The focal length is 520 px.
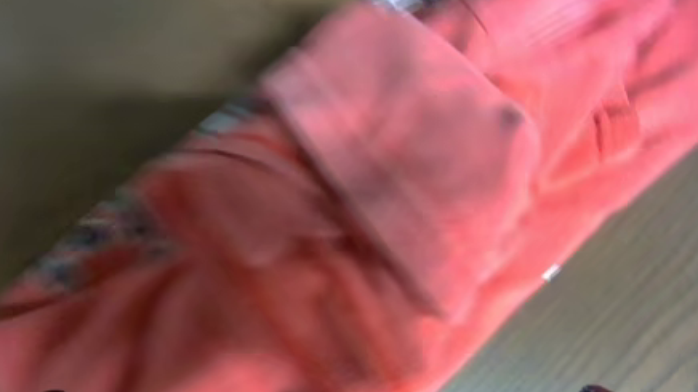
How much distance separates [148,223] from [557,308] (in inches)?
7.53

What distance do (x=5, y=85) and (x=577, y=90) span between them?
0.256m

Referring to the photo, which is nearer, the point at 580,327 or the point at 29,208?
the point at 29,208

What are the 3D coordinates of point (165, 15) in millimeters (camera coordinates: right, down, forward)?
(-87, -85, 247)

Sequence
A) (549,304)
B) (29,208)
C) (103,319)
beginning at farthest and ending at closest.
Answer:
(549,304), (29,208), (103,319)

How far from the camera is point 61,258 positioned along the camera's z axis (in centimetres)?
21.2

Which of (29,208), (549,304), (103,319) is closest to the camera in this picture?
(103,319)

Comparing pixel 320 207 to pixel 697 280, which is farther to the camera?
pixel 697 280

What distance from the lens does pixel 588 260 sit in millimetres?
256

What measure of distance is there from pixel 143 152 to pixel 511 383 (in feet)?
0.648

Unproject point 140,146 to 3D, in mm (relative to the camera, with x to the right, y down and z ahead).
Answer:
(-94, -22, 231)

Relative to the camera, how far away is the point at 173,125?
23.6 centimetres

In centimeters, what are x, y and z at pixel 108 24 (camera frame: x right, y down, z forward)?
(-11.2, -7.9, 24.1)

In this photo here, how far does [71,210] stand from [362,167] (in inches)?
5.05

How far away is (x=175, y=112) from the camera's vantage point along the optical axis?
0.780 ft

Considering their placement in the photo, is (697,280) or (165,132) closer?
(165,132)

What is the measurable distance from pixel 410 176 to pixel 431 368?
0.270ft

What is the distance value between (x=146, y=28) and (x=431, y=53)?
0.134m

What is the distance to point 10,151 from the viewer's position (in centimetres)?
22.1

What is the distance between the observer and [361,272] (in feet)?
0.685

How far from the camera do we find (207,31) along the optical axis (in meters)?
0.249

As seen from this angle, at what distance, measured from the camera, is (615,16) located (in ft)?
0.795

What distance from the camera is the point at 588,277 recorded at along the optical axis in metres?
0.254
